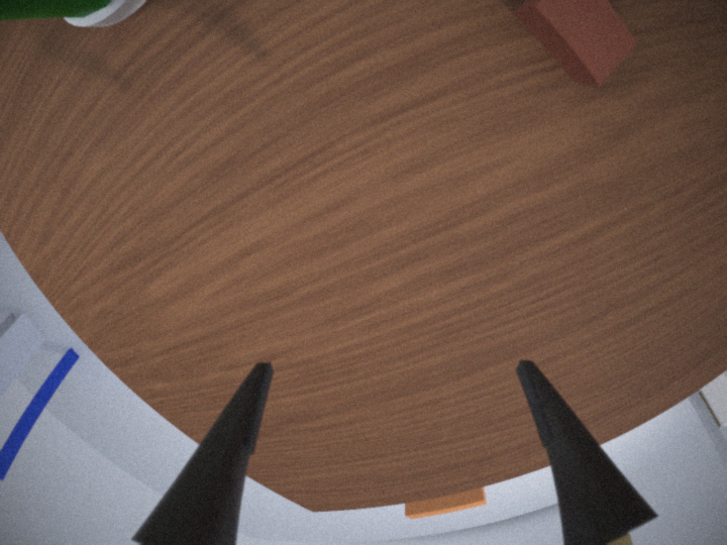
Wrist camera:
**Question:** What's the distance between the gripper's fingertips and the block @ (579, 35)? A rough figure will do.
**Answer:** about 166 millimetres

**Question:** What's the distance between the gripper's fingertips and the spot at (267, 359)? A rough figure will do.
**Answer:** about 189 millimetres

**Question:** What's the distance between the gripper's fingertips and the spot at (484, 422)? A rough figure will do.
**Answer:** about 266 millimetres

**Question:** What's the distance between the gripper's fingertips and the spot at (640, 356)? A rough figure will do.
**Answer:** about 325 millimetres

